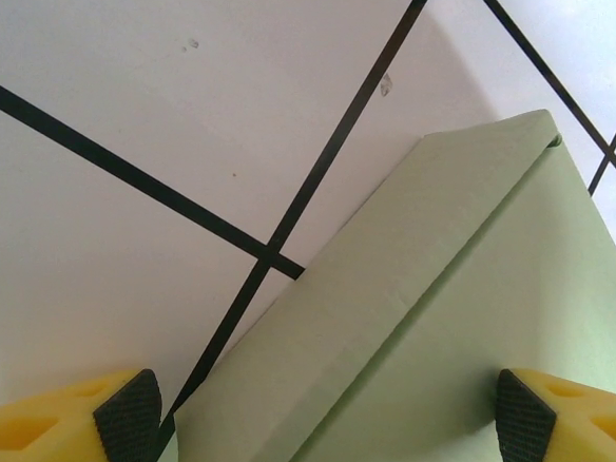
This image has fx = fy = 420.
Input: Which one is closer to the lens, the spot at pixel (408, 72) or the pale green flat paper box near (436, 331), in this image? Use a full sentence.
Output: Comparing how far the spot at pixel (408, 72) and the pale green flat paper box near (436, 331) are from the camera, the nearer is the pale green flat paper box near (436, 331).
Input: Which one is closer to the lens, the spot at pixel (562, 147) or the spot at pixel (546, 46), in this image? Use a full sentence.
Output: Comparing how far the spot at pixel (562, 147) and the spot at pixel (546, 46) are from the camera, the nearer is the spot at pixel (562, 147).
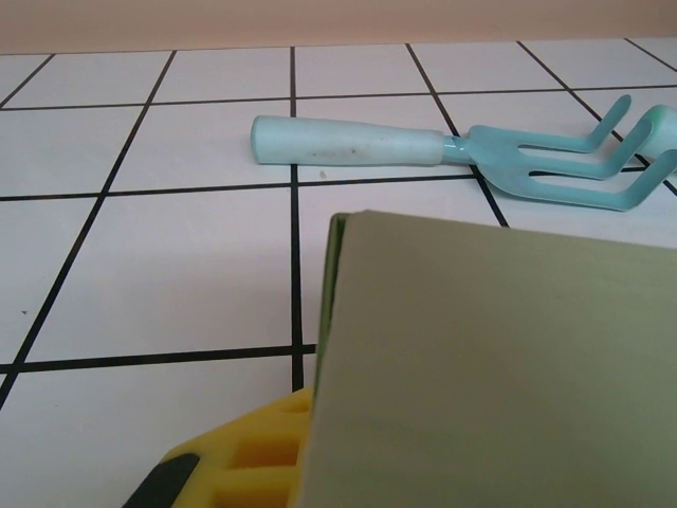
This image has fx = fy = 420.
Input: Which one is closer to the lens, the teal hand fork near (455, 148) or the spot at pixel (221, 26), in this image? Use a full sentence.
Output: Comparing how far the teal hand fork near (455, 148) and the spot at pixel (221, 26) are from the camera, the nearer is the teal hand fork near (455, 148).
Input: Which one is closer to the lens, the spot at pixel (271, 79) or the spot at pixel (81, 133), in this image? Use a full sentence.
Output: Comparing how far the spot at pixel (271, 79) and the spot at pixel (81, 133) are from the camera, the nearer is the spot at pixel (81, 133).
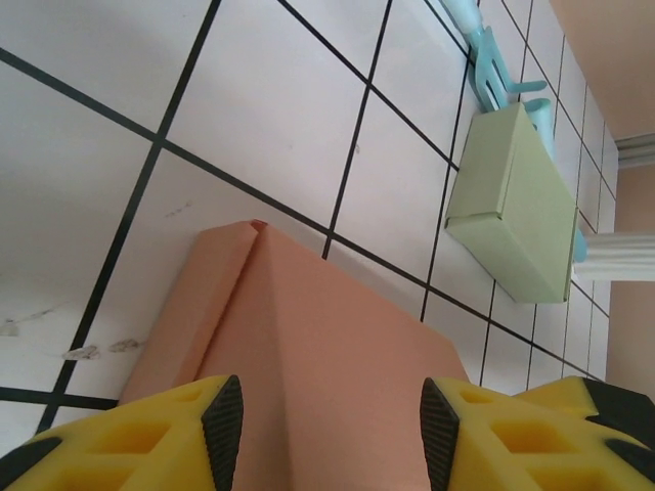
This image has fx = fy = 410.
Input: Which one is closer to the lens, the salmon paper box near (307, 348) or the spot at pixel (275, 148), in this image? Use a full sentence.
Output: Comparing how far the salmon paper box near (307, 348) and the spot at pixel (275, 148) are from the camera, the nearer is the salmon paper box near (307, 348).
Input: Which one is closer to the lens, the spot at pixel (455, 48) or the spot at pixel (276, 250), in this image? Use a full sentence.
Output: Comparing how far the spot at pixel (455, 48) and the spot at pixel (276, 250) are from the camera, the nearer is the spot at pixel (276, 250).
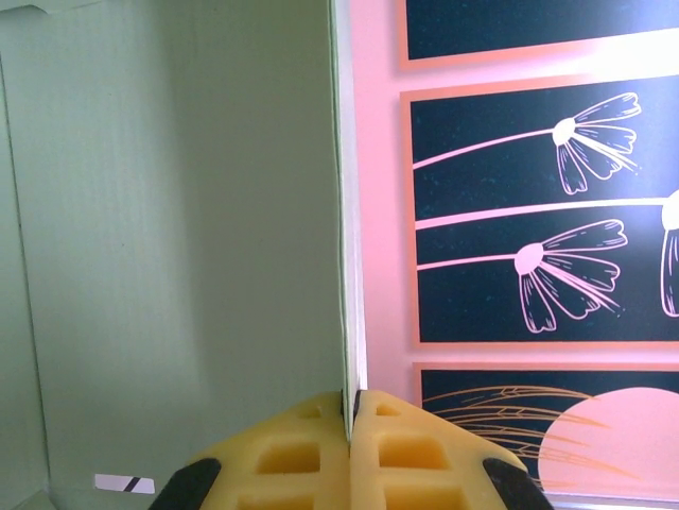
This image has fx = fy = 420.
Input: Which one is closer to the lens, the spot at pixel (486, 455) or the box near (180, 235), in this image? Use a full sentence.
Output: Comparing how far the spot at pixel (486, 455) and the box near (180, 235) are from the camera, the nearer is the spot at pixel (486, 455).
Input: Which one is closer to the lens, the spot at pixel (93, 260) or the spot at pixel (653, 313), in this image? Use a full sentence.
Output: Comparing how far the spot at pixel (93, 260) and the spot at pixel (653, 313) are from the camera, the nearer is the spot at pixel (93, 260).
